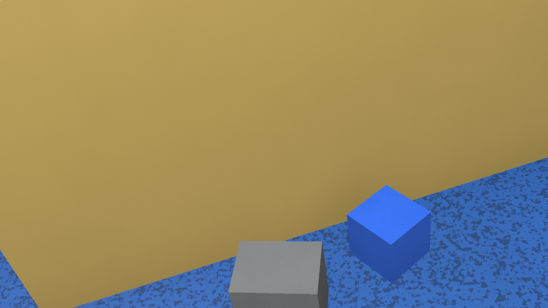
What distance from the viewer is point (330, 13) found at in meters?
0.326

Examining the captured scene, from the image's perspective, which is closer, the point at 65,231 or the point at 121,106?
the point at 121,106

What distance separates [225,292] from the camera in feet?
1.306

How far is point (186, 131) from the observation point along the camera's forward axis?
346 millimetres

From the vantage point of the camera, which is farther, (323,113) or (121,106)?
(323,113)

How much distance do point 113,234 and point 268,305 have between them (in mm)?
114

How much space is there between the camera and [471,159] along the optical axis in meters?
0.431

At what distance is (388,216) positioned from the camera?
37.8 cm

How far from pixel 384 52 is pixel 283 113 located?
0.235 feet

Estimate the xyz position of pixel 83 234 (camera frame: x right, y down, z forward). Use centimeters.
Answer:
(-12.2, 5.1, 37.1)

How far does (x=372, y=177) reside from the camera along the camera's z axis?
41.3 cm

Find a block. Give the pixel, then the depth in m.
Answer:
(279, 275), 0.340 m

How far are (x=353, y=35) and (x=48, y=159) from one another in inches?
7.49

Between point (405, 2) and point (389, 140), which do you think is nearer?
point (405, 2)

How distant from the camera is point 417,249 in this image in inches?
15.23

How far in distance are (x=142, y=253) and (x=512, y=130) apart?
0.279 m

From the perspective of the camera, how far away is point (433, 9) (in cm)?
34.4

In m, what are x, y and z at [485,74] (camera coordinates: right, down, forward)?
(0.141, -0.053, 0.385)
